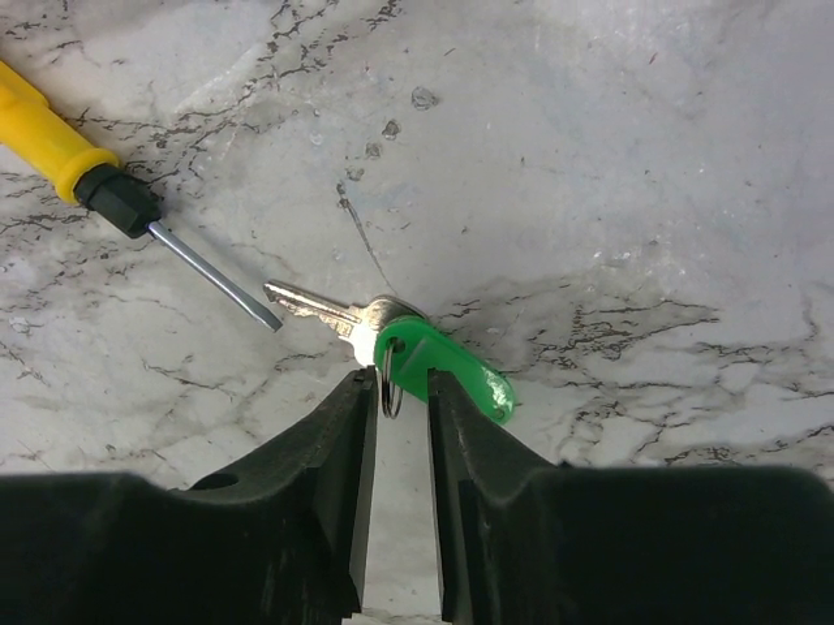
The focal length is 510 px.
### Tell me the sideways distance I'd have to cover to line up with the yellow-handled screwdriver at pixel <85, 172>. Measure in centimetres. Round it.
9 cm to the left

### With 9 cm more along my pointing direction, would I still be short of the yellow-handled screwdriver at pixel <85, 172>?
no

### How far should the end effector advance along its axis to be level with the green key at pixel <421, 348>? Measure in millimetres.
10 mm

